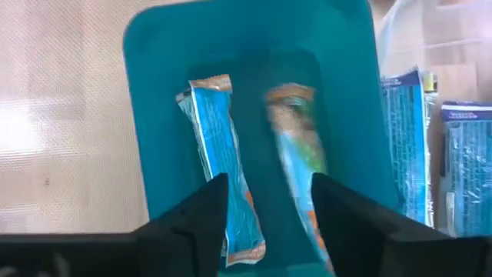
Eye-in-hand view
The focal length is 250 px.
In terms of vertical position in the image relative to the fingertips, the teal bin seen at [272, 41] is further up.
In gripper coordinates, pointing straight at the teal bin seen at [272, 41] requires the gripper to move up.
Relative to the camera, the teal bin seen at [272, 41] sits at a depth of 17.7 cm.
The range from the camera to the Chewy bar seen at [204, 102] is 17.3 cm.
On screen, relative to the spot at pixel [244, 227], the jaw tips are higher.
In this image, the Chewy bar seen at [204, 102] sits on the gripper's left.
